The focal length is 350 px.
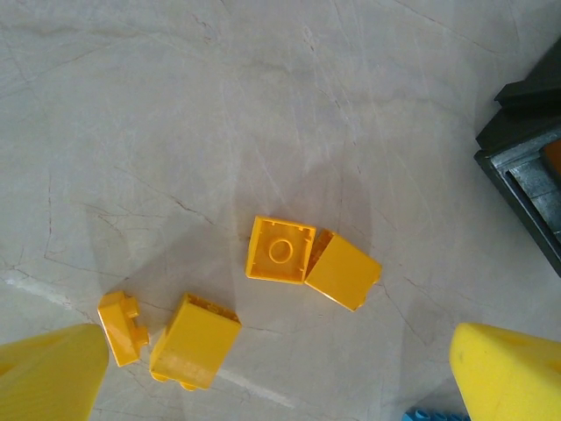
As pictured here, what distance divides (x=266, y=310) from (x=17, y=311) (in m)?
0.121

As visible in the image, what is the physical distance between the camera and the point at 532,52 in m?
0.228

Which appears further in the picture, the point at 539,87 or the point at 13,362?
the point at 539,87

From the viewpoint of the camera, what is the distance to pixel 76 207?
0.520 feet

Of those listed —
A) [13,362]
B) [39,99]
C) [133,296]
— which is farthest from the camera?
[133,296]

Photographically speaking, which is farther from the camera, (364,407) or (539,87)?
(364,407)

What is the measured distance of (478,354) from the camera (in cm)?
8.1

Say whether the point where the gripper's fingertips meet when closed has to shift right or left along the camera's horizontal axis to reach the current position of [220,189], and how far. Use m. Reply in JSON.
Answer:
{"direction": "left", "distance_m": 0.029}

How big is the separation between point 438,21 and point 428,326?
195mm

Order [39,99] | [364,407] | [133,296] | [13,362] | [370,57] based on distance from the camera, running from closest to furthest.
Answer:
1. [13,362]
2. [39,99]
3. [133,296]
4. [370,57]
5. [364,407]

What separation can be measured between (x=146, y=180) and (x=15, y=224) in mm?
60

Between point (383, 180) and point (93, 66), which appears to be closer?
point (93, 66)

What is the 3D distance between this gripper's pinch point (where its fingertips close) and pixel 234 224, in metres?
0.097

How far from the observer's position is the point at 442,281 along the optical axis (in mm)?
232

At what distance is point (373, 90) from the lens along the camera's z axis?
19.6cm

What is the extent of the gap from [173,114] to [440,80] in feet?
0.523

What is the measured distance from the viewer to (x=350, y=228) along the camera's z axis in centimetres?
20.4

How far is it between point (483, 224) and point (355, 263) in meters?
0.110

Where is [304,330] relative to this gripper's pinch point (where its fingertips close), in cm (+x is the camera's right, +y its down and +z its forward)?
(1.7, 3.5, 11.2)

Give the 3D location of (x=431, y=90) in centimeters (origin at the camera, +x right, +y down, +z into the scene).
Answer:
(9.5, -7.4, 20.8)

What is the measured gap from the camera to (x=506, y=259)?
0.248m

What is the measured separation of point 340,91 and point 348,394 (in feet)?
0.616

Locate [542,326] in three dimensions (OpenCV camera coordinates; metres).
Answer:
(0.211, 0.091, 0.270)

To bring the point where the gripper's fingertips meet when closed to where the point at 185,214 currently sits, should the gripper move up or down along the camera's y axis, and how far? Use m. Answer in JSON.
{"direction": "up", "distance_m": 0.034}

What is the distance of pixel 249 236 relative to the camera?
0.610 feet

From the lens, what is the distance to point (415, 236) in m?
0.220

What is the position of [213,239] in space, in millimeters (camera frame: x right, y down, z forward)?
(-32, 15, 180)
